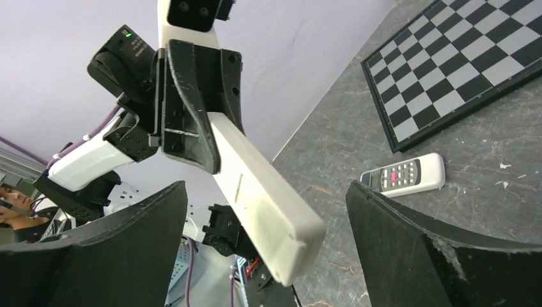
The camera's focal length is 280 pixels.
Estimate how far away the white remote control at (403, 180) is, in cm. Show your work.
Physical span ≈ 5.2 cm
Endpoints: (400, 162), (406, 194)
Span in the image = √((406 - 400)² + (194 - 162)²) = 33 px
Distance from the camera = focal length · physical span / span in the image = 280 · 5.2 / 33 = 44.1 cm
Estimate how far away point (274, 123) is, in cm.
85.8
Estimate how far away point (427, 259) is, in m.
0.073
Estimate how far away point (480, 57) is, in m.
0.410
